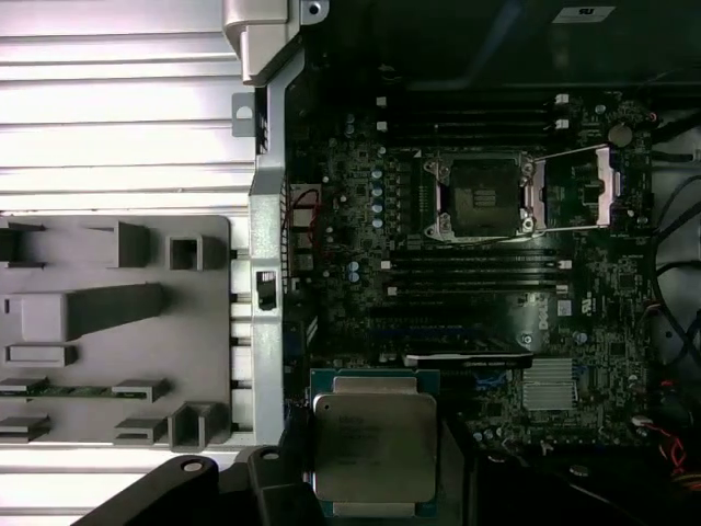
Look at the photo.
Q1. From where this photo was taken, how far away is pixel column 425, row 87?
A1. 36.2 centimetres.

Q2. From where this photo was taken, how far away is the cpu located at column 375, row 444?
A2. 14.4 centimetres.

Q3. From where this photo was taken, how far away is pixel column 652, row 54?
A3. 30.5 centimetres.

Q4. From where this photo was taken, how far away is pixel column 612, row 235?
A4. 36.7 centimetres.

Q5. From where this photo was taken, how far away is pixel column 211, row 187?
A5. 39.4 centimetres.

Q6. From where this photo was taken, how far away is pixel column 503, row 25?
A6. 26.3 centimetres.

